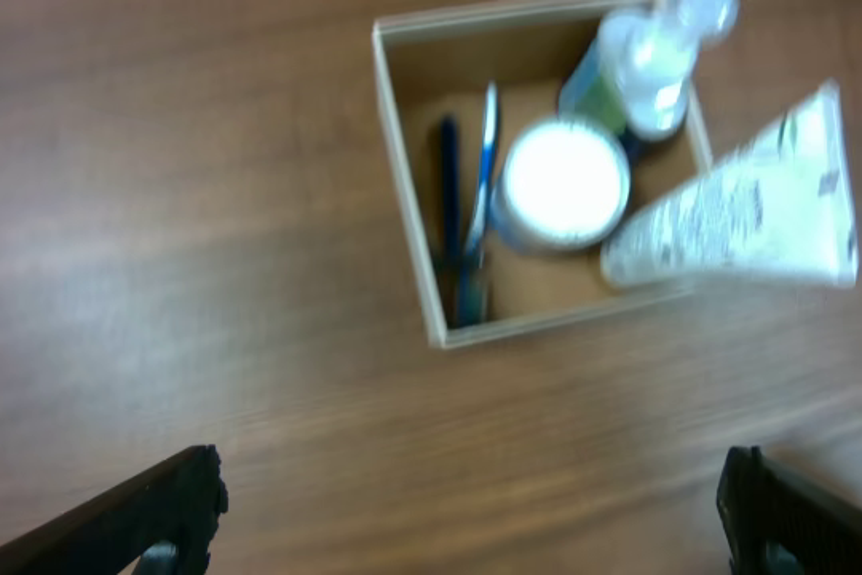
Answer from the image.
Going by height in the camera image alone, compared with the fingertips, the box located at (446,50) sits higher.
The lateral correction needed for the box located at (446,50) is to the left.
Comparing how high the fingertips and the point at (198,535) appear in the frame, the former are higher.
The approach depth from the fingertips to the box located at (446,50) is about 291 millimetres.
